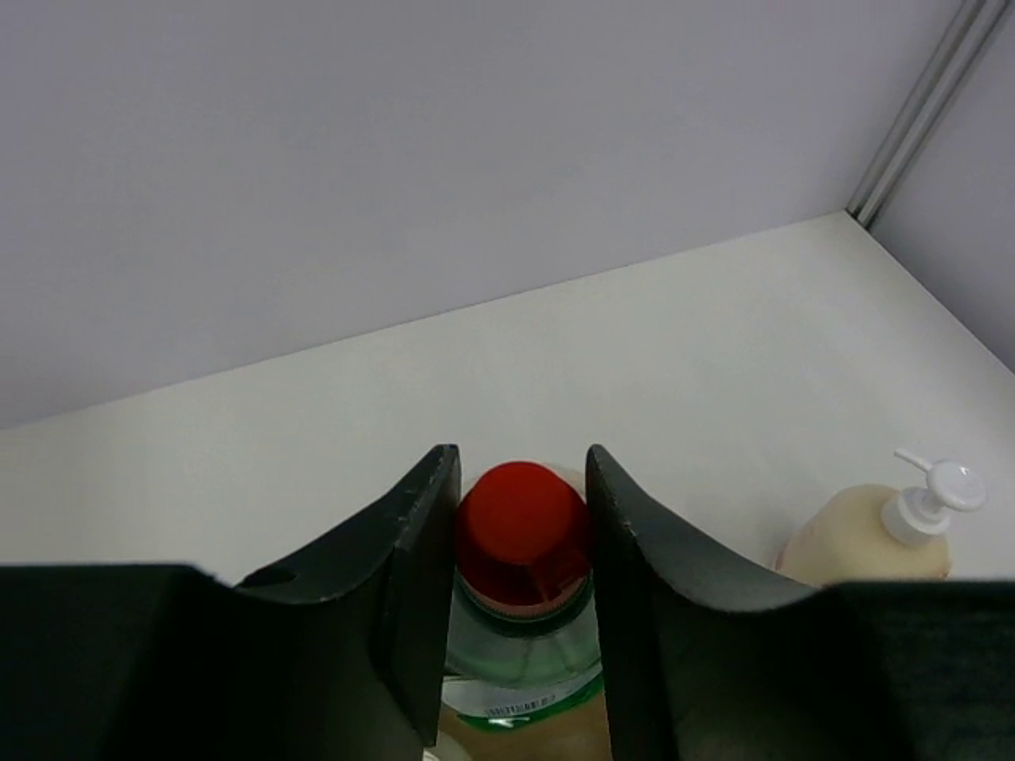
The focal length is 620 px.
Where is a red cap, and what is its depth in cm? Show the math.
Position in the image: (524, 535)
Endpoints: (522, 462), (522, 615)
Size in pixels = 615 - 462 = 153 px
Actual size: about 3.3 cm
Distance from the camera = focal length * actual size / size in pixels = 620 * 3.3 / 153 = 13.4 cm
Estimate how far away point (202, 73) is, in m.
0.384
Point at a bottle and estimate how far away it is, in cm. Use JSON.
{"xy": [876, 531], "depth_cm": 37.5}
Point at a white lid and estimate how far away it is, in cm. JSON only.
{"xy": [914, 516], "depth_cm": 35.6}
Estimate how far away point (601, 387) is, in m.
0.592
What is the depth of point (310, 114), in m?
0.429
